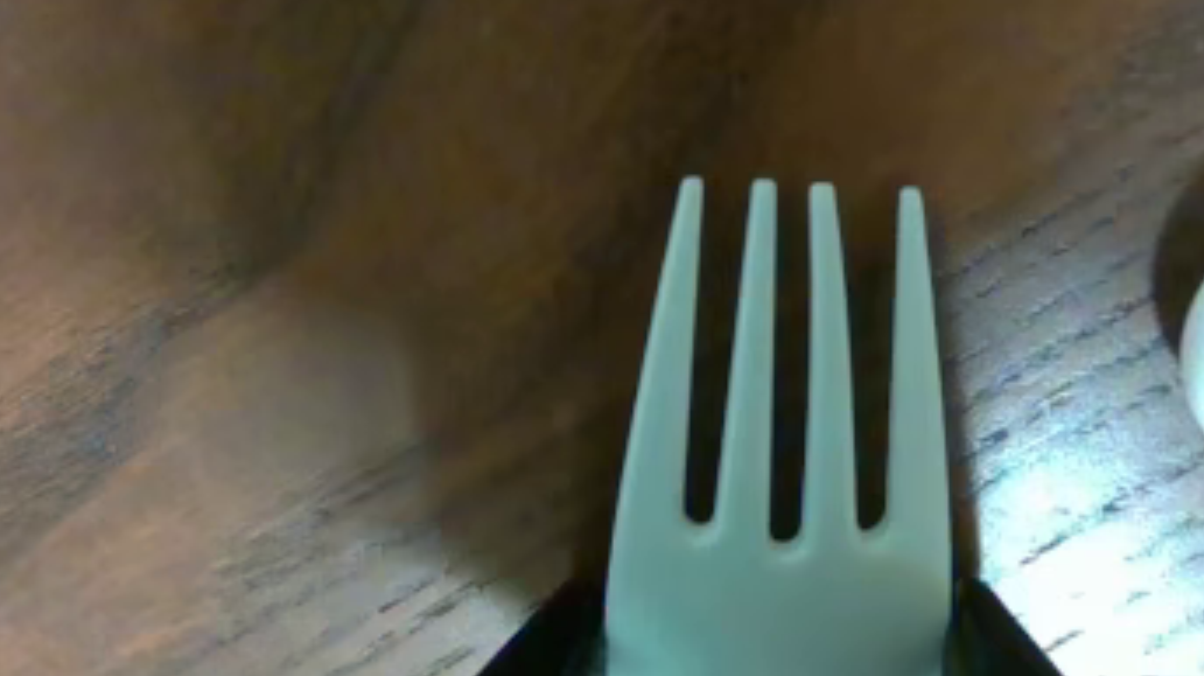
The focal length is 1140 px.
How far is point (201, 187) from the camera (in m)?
0.081
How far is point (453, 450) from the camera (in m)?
0.089
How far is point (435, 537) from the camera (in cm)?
9.3
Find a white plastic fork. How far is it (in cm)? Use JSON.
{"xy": [771, 635], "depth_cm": 8.4}
